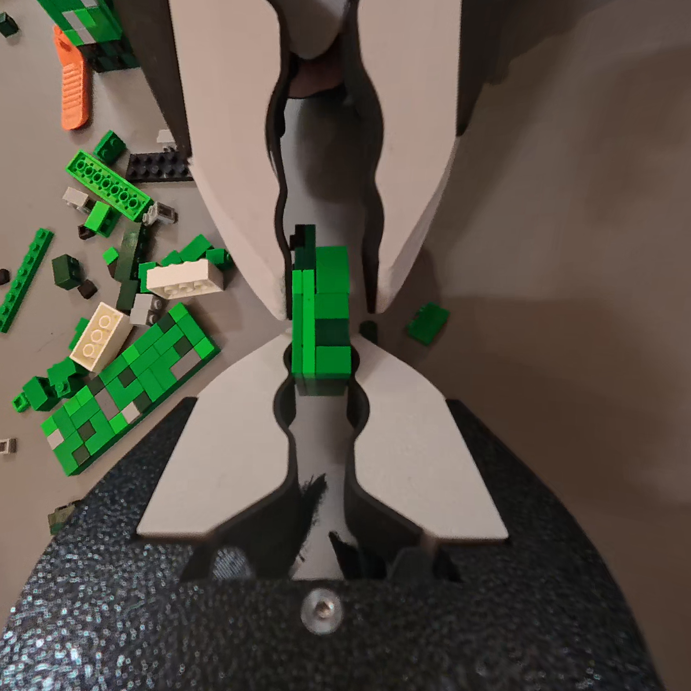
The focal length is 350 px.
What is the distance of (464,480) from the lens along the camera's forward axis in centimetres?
7.4

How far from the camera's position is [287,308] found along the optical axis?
12.0 cm

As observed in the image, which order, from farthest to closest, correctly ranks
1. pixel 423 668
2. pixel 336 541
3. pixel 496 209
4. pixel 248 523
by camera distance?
1. pixel 496 209
2. pixel 336 541
3. pixel 248 523
4. pixel 423 668

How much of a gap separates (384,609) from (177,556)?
34 mm

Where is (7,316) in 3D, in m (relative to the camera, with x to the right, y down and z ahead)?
(-0.192, -0.016, 0.187)

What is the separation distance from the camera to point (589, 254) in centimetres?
15.7

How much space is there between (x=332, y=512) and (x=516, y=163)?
0.571ft

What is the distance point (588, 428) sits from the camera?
142 millimetres

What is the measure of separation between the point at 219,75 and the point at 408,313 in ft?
0.350

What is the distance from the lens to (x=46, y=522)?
0.161m

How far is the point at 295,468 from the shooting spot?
74mm

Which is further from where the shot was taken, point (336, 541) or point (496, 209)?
point (496, 209)

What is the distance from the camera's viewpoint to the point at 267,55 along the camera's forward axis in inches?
3.63

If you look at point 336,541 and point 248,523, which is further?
point 336,541

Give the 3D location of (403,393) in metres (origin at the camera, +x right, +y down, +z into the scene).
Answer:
(0.016, 0.014, 0.098)

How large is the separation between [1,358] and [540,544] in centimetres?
26.2

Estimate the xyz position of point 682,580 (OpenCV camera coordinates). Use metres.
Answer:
(0.115, 0.082, 0.127)

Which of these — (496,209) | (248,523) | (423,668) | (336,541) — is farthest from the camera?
(496,209)

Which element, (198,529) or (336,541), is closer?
(198,529)

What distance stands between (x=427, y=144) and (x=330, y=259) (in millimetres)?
41

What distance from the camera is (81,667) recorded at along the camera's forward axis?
39mm

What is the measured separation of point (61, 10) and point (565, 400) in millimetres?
314

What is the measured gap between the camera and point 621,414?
5.59 inches
